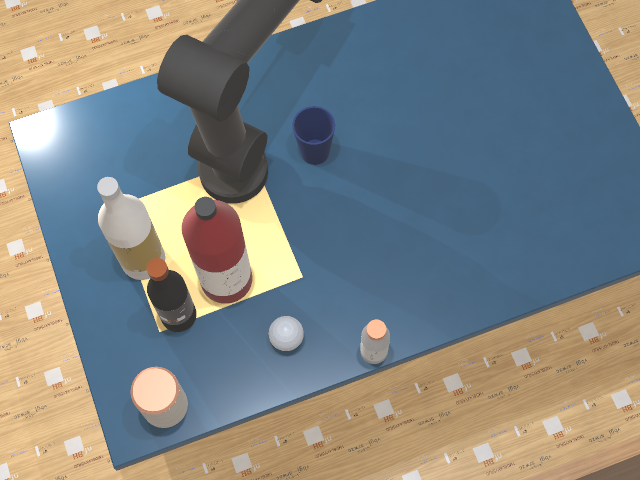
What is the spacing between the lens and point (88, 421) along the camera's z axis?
244.9 centimetres

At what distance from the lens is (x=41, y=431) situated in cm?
244.2

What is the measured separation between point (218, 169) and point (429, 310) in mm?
419

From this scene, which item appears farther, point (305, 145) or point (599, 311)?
point (599, 311)

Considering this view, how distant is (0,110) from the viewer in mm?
2741

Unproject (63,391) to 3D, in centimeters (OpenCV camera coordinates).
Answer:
(-58.7, 34.6, 247.5)

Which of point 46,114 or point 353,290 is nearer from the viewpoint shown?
point 353,290

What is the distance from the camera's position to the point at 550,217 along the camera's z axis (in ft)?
6.08

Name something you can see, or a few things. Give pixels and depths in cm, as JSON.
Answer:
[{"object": "cup", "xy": [314, 131], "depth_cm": 188.6}]

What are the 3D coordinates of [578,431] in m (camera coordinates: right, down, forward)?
(0.579, 0.429, 2.422)

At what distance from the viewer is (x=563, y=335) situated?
2.50 m

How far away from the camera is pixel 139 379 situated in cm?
164.8

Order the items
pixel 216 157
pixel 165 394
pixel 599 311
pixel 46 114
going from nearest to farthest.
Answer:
pixel 165 394 < pixel 216 157 < pixel 46 114 < pixel 599 311

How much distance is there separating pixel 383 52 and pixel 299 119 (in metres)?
0.25

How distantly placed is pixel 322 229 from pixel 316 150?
0.14m

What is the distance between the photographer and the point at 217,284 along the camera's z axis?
1712 millimetres

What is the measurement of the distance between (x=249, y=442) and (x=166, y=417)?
784 millimetres

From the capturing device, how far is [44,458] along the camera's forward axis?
2.42 metres
